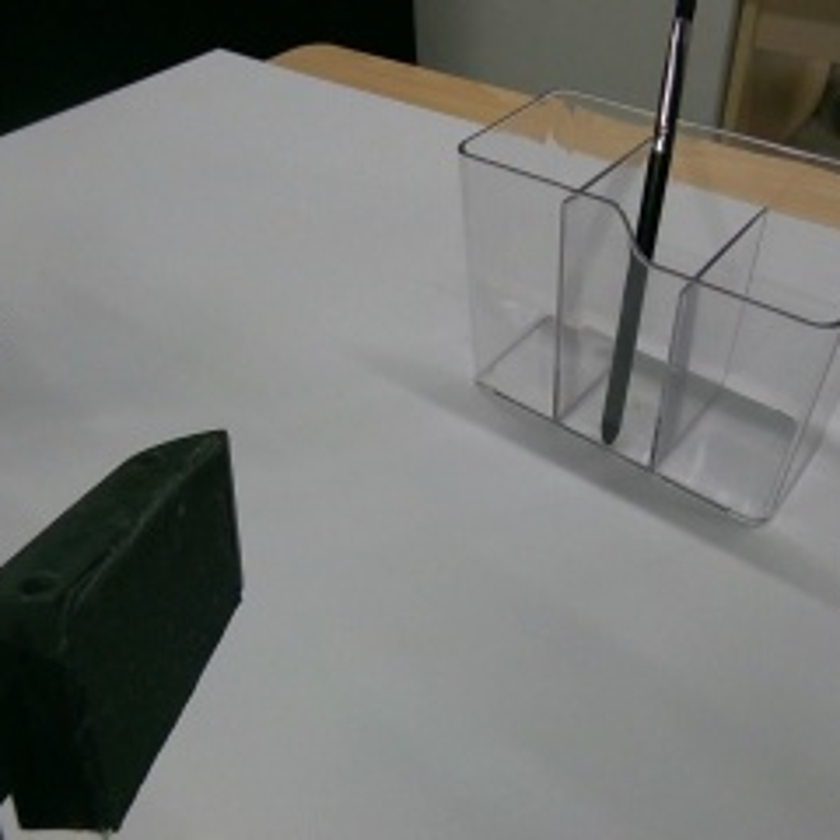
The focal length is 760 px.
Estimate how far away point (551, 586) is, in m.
0.24
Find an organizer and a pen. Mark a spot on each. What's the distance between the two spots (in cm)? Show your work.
Organizer: at (785, 218), depth ≈ 24.4 cm
Pen: at (656, 173), depth ≈ 25.0 cm
Difference across the image ≈ 4.4 cm
Depth difference = 25.0 − 24.4 = 0.6 cm
Total distance = √(difference across the image² + depth difference²) = √(4.4² + 0.6²) = 4.4 cm
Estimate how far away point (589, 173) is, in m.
0.28
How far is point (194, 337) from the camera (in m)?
0.34
